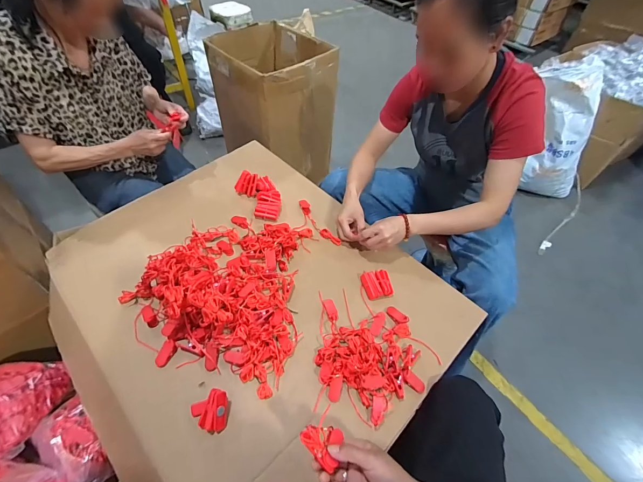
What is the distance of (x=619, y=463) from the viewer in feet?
3.28

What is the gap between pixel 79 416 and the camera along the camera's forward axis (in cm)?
63.3

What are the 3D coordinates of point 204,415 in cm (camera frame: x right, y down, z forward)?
(-19.6, 29.3, 53.6)

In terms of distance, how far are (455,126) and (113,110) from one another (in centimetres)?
94.4

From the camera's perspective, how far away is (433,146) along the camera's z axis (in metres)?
0.83

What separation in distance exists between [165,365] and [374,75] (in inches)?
72.42

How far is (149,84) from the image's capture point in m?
1.04

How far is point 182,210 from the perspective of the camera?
32.92 inches

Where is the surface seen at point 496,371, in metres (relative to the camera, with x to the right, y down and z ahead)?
(0.590, 0.439, 1.069)

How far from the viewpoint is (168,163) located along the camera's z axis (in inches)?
40.14

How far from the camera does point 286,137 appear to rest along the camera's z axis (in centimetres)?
113.7

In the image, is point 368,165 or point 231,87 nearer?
point 368,165

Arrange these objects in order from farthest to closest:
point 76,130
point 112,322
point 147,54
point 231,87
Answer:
point 147,54 > point 231,87 > point 76,130 > point 112,322

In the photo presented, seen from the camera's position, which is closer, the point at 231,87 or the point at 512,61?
the point at 512,61

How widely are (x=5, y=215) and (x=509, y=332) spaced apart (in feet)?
6.10

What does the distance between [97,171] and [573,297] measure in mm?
1794

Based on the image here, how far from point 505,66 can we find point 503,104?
0.261 ft

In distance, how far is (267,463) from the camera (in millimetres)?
533

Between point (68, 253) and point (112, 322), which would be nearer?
point (112, 322)

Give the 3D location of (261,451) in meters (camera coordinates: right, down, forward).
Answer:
(-0.101, 0.356, 0.539)

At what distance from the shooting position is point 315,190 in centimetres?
89.1

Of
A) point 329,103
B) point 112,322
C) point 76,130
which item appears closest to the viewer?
point 112,322

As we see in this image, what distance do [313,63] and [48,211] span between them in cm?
143.1
